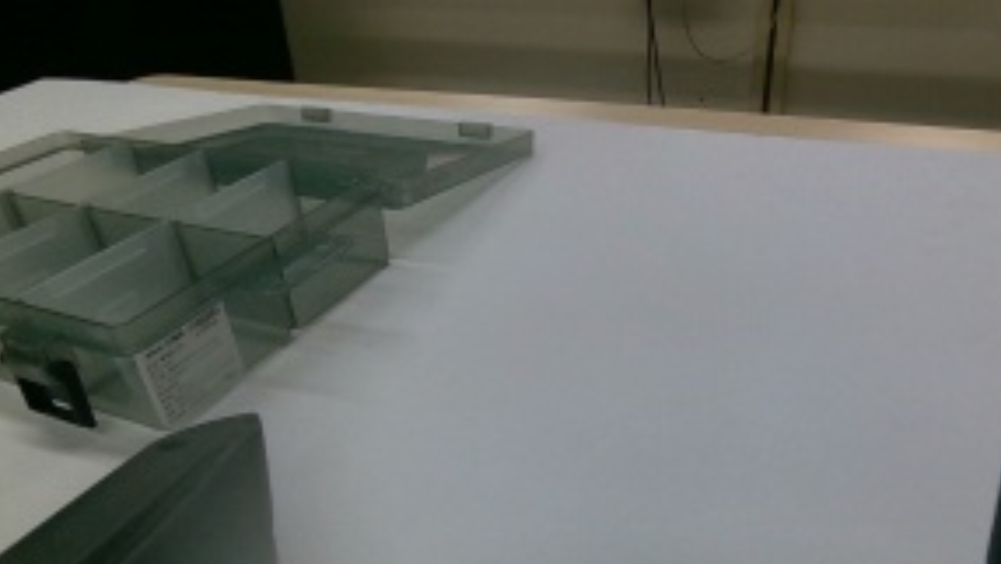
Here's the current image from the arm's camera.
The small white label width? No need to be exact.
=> I'd put it at 0.03 metres.
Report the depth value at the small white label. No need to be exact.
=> The camera is 0.24 metres from the small white label.
